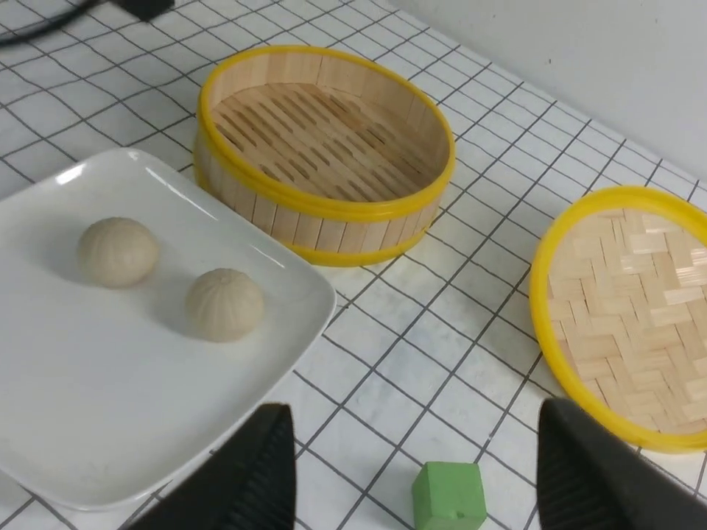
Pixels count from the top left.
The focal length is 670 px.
Can you see whether the surface at (79, 68) or the surface at (72, 181) is farther from the camera?
[A] the surface at (72, 181) [B] the surface at (79, 68)
[B] the surface at (79, 68)
So how far away from us is the surface at (194, 25) in this picture?
[A] 138.6 cm [B] 74.6 cm
[B] 74.6 cm
The surface at (258, 288) — depth?
[A] 34.4 cm [B] 50.3 cm
[B] 50.3 cm
Tell me how far into the scene the surface at (106, 404) sits, measured from the camera.
[A] 29.8 cm [B] 21.2 cm [C] 58.8 cm [D] 41.8 cm
[D] 41.8 cm
If I drew a straight line from the surface at (106, 404) to the surface at (194, 25), how long would it be?
[A] 47.8 cm [B] 100.6 cm [C] 69.3 cm
[A] 47.8 cm
Is the surface at (17, 41) less than 100 cm from the camera?
[A] No [B] Yes
[B] Yes
